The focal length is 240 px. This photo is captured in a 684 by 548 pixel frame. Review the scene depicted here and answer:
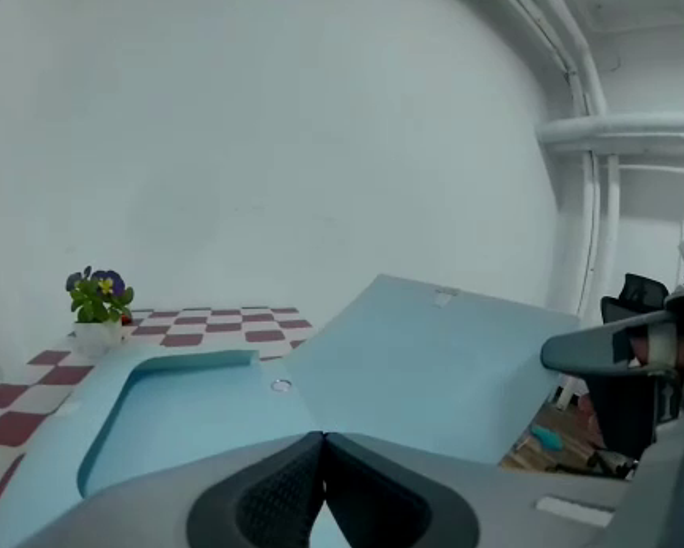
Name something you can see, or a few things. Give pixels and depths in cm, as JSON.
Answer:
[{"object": "recessed tray", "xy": [184, 425], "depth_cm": 19.0}]

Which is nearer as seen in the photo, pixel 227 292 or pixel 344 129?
pixel 227 292

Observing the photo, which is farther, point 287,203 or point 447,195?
point 447,195

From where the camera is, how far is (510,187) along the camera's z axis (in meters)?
1.271

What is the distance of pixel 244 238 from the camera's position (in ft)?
2.285

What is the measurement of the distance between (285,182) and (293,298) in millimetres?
372

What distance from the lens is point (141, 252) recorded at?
56.7cm

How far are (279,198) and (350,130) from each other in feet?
1.171

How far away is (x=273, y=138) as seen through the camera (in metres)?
0.700

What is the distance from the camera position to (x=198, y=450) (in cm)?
16.4

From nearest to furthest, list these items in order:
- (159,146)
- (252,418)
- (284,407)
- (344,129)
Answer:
(252,418) → (284,407) → (159,146) → (344,129)

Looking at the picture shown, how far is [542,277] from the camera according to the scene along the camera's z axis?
1.624 meters

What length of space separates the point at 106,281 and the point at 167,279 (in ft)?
1.098

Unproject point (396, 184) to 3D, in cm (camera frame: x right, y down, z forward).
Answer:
(20.8, -34.5, 91.2)

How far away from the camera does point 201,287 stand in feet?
2.140

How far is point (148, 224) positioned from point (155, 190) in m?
0.098

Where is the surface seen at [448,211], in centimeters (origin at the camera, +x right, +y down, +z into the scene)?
(47.8, -29.1, 105.2)

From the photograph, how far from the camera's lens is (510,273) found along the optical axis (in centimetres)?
137.2
